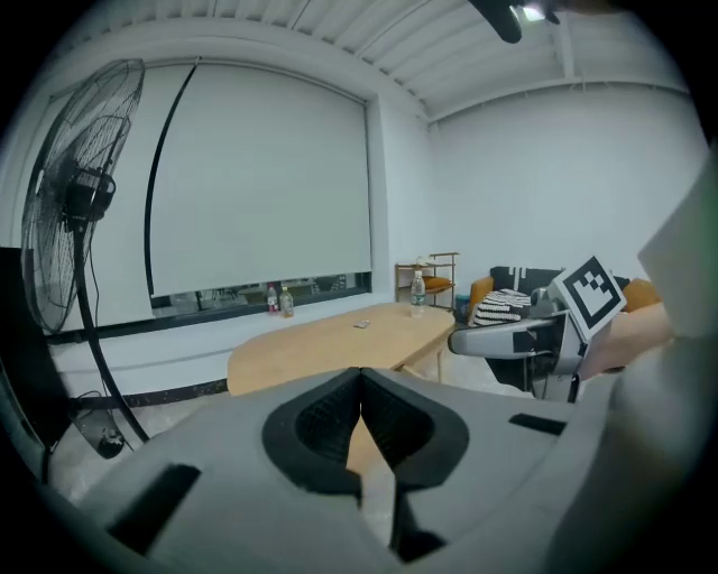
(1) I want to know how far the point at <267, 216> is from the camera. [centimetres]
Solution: 104
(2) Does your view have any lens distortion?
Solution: Yes, strong fisheye distortion with dark corners.
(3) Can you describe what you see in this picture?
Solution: A fisheye view past a gripper's closed black jaws shows a white-walled room with a light wooden table, some bottles, a large black fan, covered windows, and a second device bearing a black-and-white square marker.
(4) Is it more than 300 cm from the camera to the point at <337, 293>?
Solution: No.
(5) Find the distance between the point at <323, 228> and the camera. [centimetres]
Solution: 132
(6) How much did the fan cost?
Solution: I can't tell that from a photo.
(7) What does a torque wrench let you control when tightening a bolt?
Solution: How much turning force is applied.
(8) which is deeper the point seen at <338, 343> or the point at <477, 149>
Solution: point at <477, 149>
